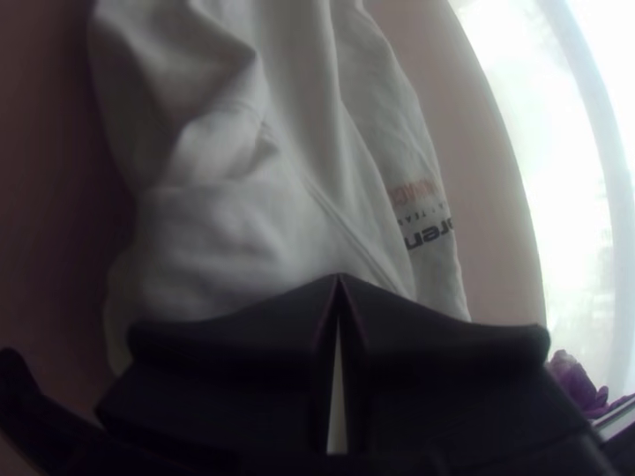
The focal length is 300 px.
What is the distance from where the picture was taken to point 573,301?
1.488 feet

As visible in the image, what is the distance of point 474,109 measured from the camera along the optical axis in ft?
0.95

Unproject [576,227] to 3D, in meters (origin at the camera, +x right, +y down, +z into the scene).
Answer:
(0.484, -0.002, 0.418)

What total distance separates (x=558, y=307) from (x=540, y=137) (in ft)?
1.18

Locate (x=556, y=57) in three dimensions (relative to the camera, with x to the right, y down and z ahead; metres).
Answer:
(0.416, -0.304, 0.334)

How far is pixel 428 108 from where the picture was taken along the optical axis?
0.776 feet

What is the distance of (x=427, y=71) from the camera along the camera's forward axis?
0.806ft

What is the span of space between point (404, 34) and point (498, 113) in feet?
0.65

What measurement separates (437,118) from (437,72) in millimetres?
63

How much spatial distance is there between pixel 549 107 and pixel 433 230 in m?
0.49

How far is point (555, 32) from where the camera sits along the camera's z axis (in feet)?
1.02

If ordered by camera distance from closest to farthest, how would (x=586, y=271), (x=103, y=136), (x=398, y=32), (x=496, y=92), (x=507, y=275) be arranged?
1. (x=103, y=136)
2. (x=398, y=32)
3. (x=507, y=275)
4. (x=496, y=92)
5. (x=586, y=271)

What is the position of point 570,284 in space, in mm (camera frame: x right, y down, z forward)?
(505, 114, 453)

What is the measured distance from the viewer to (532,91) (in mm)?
394

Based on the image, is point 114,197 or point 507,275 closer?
point 114,197

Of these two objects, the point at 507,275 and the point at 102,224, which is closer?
the point at 102,224

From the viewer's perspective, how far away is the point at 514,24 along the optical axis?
1.173 ft

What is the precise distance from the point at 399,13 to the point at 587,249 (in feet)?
1.76

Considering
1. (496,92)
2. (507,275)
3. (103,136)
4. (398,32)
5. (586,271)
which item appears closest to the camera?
(103,136)

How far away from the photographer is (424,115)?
232mm

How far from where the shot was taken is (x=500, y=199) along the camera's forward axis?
30.0cm

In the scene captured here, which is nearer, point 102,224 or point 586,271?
point 102,224

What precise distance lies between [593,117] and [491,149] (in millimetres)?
290
